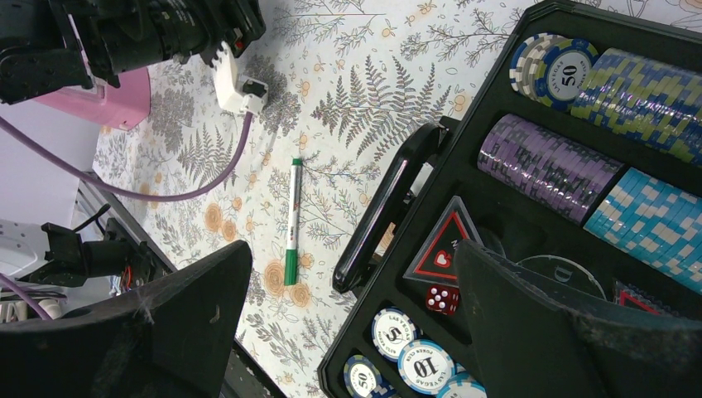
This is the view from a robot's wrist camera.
For the marker @ (295,170), what's the left/right correction for the gripper?
A) left 6.4 cm
B) right 6.4 cm
A)
I want to know the distance between the gripper fingertips and the floral cloth @ (372,66).
A) 25.2 cm
B) 40.7 cm
A)
What's the forward offset of the chip @ (393,331) from the fingertips along the tool axis?
1.7 cm.
Relative to the gripper, how far over to the left or right is the chip @ (393,331)?
A) left 3.0 cm
B) right 3.0 cm
B)
